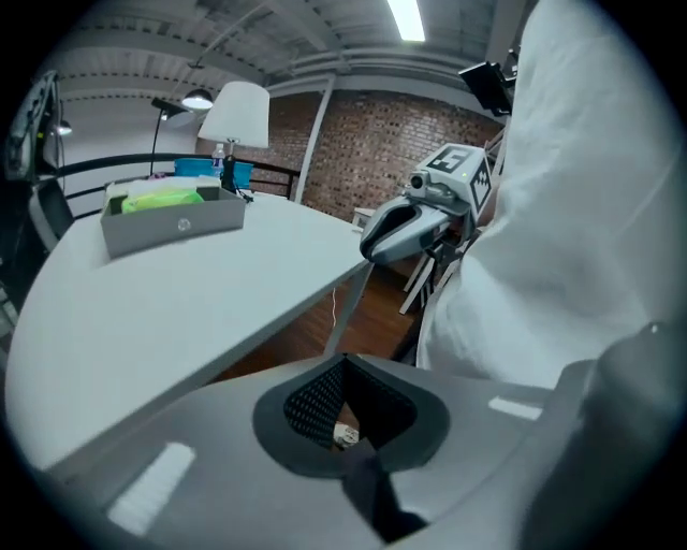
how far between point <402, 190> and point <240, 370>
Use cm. 220.5 centimeters
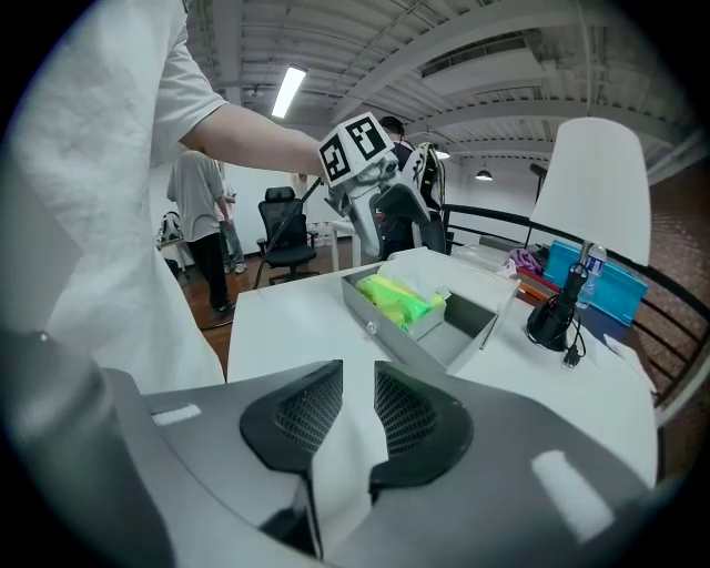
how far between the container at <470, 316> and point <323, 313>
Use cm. 25.1 centimeters
